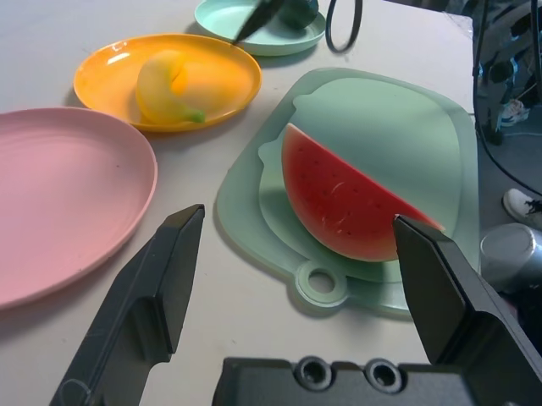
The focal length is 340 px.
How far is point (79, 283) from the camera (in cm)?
23.2
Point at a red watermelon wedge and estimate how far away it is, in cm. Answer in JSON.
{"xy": [343, 207], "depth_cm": 23.0}
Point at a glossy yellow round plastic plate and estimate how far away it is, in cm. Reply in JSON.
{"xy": [223, 84], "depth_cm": 39.9}
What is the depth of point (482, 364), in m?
0.081
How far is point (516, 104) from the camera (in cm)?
161.1
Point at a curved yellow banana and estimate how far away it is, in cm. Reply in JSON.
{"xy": [158, 103], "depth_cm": 32.7}
